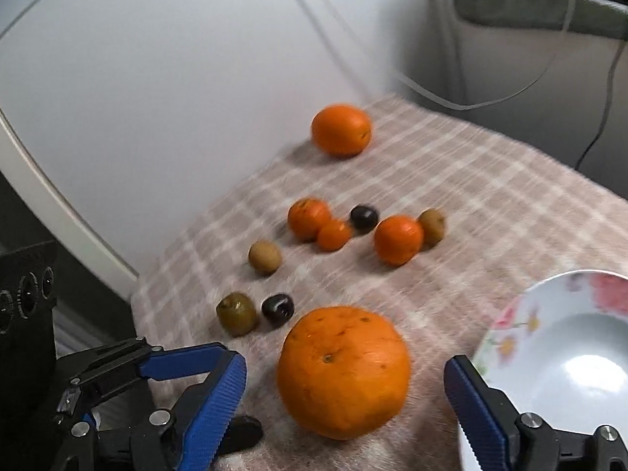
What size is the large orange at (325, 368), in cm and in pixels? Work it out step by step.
Physical span ≈ 6.7 cm
Opposite edges: (279, 357), (407, 388)
Span in pixels = √((407 − 279)² + (388 − 357)²) = 132 px
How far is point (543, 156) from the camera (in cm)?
25.9
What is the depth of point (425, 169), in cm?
29.3
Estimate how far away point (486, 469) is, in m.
0.07
